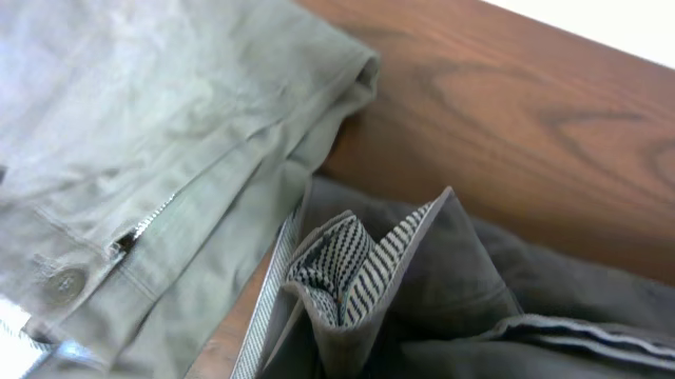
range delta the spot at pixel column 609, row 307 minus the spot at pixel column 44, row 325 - 0.092 metres.
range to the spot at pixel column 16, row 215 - 0.175 metres.
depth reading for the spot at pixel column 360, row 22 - 0.280 metres.
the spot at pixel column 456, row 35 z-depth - 0.291 metres.
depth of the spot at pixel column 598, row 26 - 0.301 metres.
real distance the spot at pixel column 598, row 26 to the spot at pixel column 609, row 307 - 0.240 metres.
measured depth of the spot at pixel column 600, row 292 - 0.252 metres.
